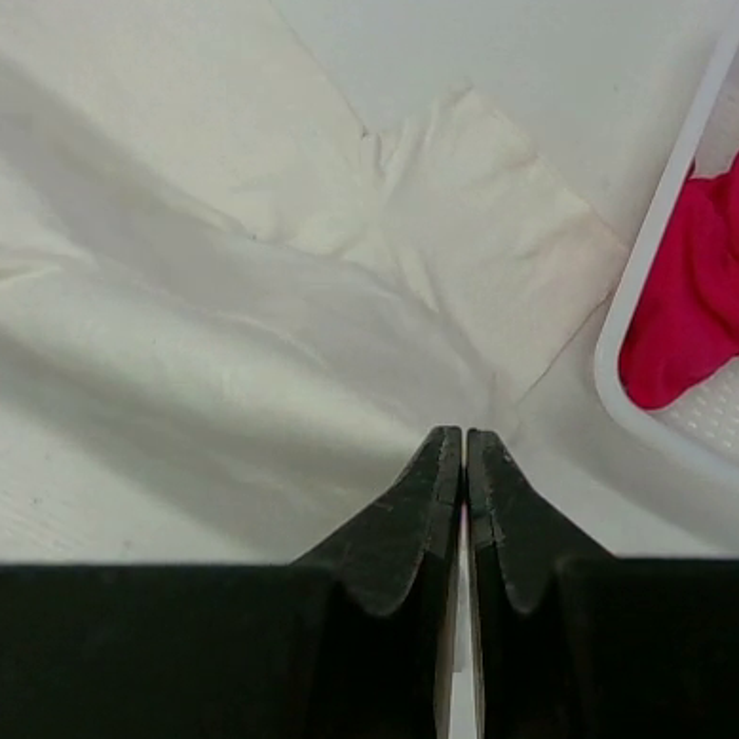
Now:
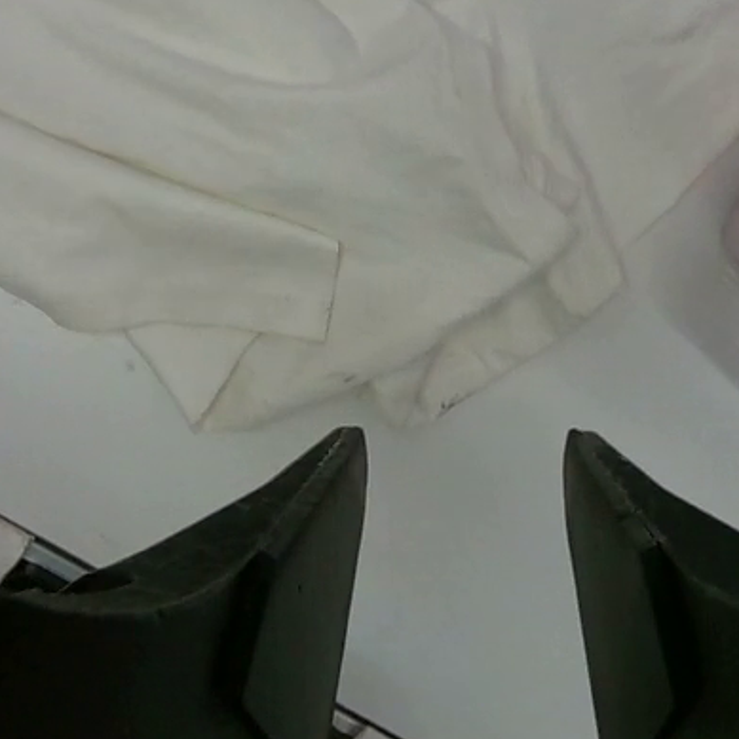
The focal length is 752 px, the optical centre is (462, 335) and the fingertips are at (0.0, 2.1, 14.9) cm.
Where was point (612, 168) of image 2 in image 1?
[497, 348]
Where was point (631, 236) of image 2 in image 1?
[520, 395]
